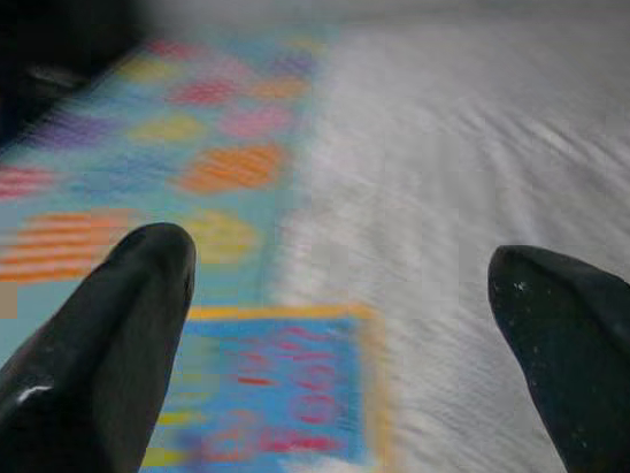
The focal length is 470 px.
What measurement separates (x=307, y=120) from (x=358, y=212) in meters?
0.275

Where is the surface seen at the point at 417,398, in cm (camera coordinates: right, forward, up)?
(6.3, 28.7, -9.9)

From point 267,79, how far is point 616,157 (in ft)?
1.942

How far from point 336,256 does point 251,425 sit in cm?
18.0

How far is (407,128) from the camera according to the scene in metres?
0.642

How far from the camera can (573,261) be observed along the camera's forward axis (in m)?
0.084

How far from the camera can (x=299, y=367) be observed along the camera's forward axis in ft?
1.016

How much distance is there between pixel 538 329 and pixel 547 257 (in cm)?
1.4

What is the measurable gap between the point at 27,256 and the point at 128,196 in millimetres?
128

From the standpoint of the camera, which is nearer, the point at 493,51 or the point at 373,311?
the point at 373,311

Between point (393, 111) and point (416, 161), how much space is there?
6.91 inches

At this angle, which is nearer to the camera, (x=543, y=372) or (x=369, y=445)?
(x=543, y=372)

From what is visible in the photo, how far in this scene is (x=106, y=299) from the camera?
6.9 centimetres

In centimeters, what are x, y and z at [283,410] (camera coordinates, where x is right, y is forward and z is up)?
(-1.9, 28.1, -10.4)

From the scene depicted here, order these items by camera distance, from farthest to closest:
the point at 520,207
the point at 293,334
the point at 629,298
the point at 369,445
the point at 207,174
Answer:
the point at 207,174 → the point at 520,207 → the point at 293,334 → the point at 369,445 → the point at 629,298

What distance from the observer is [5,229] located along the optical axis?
508 mm

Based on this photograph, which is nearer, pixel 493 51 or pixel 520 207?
pixel 520 207

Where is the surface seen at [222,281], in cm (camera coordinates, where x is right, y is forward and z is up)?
(-7.9, 40.0, -3.8)

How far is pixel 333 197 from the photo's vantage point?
50.5 cm

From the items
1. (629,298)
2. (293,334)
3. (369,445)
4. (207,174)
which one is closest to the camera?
(629,298)

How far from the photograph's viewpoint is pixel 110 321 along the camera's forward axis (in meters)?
0.065

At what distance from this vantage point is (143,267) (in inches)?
3.12

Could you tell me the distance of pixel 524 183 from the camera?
0.493 meters
